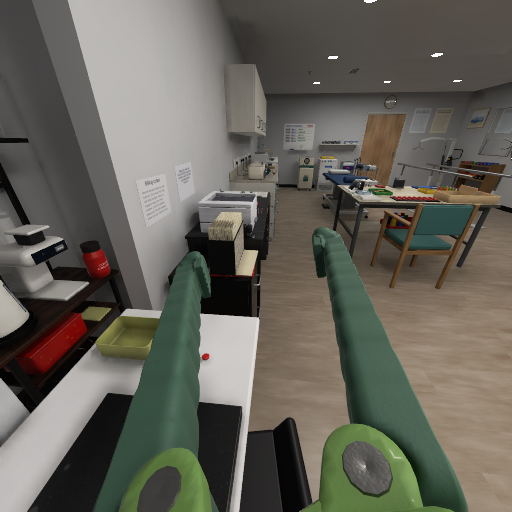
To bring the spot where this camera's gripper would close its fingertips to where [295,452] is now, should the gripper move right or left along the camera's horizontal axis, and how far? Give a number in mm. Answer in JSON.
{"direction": "right", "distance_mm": 94}

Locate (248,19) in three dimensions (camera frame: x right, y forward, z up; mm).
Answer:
(-81, 2373, 2552)

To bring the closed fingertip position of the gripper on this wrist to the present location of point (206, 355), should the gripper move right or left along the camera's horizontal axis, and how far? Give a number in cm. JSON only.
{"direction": "left", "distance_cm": 10.4}

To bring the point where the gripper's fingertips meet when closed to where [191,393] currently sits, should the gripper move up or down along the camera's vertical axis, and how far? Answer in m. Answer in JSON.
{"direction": "down", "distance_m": 0.056}

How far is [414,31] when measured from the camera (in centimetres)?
261.6

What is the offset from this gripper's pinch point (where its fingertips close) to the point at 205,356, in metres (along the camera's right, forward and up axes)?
(-0.105, 0.208, -0.199)

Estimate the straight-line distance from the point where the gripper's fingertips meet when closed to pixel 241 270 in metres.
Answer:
0.999

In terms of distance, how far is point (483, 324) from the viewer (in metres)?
1.801

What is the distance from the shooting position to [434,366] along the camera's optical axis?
1462 mm

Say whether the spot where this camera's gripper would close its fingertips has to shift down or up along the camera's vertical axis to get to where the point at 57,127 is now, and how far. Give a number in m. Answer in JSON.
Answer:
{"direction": "up", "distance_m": 0.543}

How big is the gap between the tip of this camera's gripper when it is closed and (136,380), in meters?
0.361

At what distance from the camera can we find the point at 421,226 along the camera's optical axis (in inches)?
75.88

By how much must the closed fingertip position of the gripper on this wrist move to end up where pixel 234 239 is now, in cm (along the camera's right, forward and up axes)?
(-11.1, 86.4, 8.5)

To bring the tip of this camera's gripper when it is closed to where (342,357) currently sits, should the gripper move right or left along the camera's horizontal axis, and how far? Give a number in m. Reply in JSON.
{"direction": "right", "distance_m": 0.032}

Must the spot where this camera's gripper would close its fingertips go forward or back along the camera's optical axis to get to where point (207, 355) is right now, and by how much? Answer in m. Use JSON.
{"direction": "forward", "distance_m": 0.210}

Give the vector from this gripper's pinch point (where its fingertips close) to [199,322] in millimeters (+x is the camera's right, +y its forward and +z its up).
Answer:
(-44, -79, -44)

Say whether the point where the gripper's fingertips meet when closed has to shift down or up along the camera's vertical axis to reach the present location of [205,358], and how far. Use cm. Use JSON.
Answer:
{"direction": "down", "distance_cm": 20.2}
